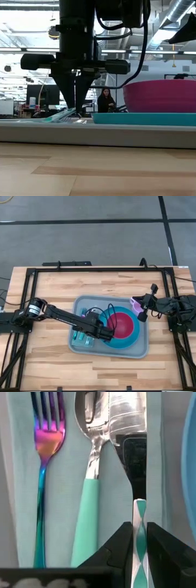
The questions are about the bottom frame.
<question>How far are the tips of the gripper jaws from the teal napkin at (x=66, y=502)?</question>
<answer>Distance is 7.3 centimeters.</answer>
